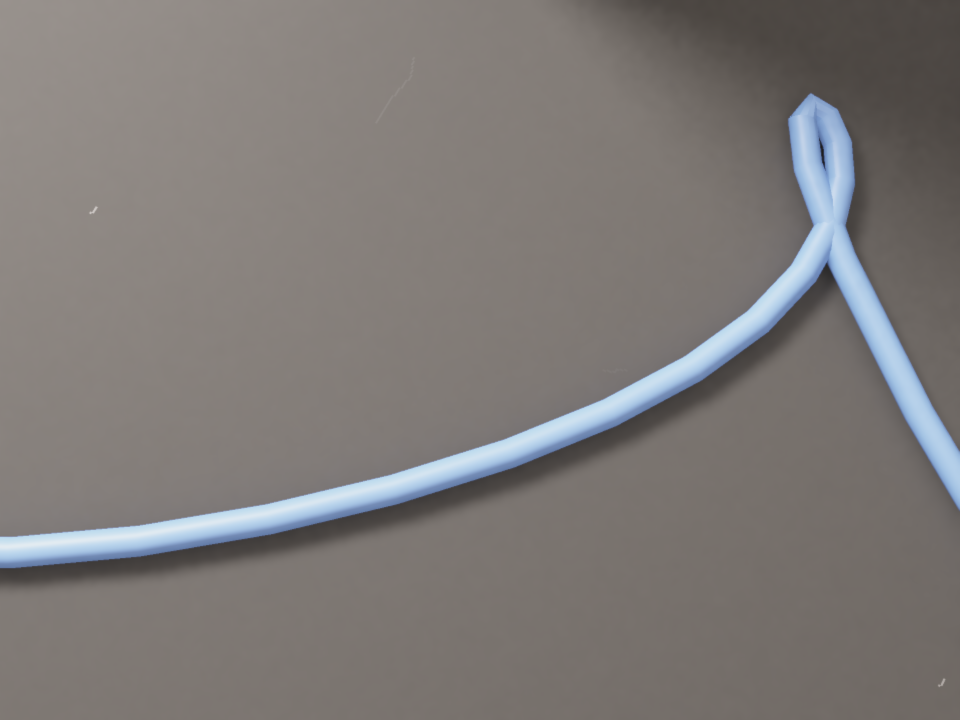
Find the distance between the spot at pixel (620, 447) and the camera.
Answer: 24.1cm
what is distance of the spot at pixel (761, 320) to the camera
Answer: 24.3cm
Give the depth of the spot at pixel (818, 207) relative to the camera.
Answer: 24.9cm
Work out how far the spot at pixel (470, 459) is from the camera's viewpoint.
Answer: 23.3cm
